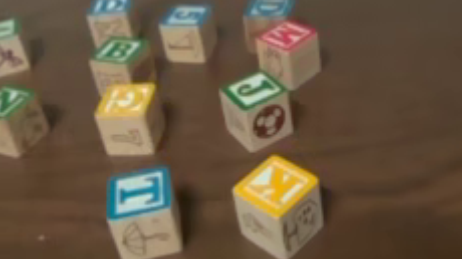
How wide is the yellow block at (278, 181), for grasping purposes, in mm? Roughly 27 millimetres.
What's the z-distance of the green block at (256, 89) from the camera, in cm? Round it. 37 centimetres from the camera.
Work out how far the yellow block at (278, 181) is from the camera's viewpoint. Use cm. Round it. Somewhere near 30 centimetres.
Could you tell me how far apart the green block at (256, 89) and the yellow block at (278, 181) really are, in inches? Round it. Best guess: 3 inches.
